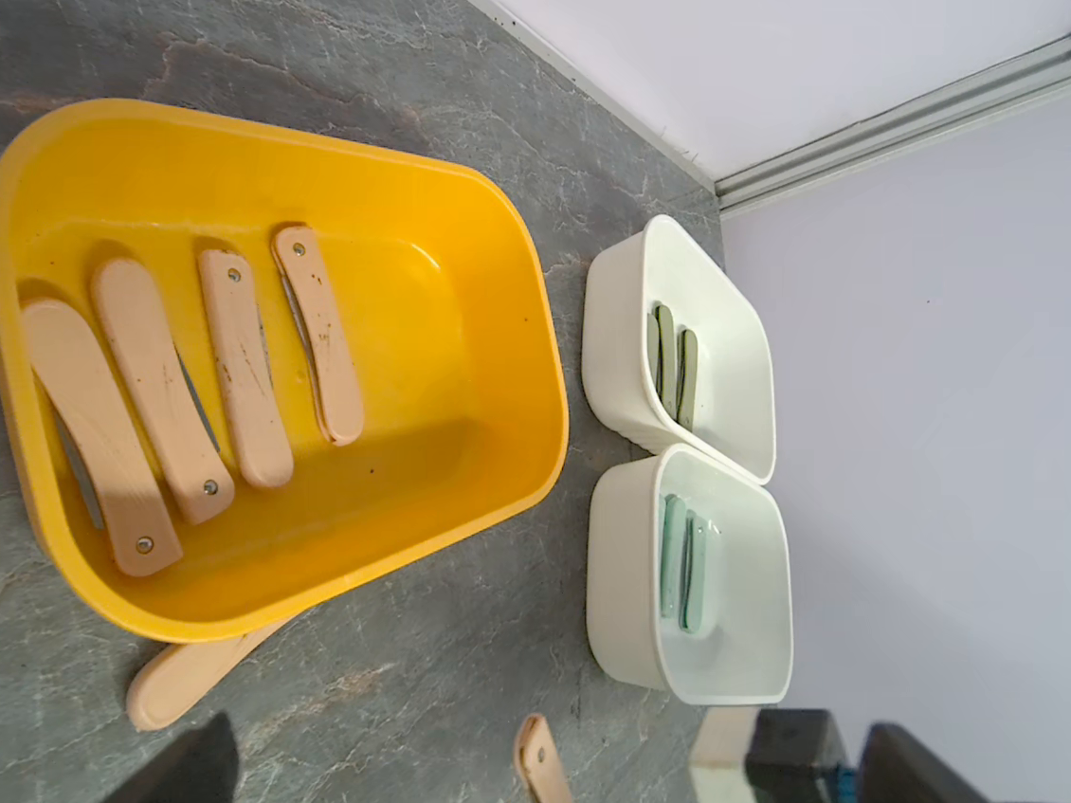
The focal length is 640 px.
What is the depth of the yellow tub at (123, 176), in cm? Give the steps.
True size ≈ 16.5 cm
Edge pixels: (227, 118), (325, 599)
Size in the image = √((325 − 227)² + (599 − 118)²) = 491 px
Depth = focal length × true size ÷ size in the image = 640 × 16.5 ÷ 491 = 21.5 cm
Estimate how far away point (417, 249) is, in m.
0.374
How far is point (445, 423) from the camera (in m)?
0.373
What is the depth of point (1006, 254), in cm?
64.8
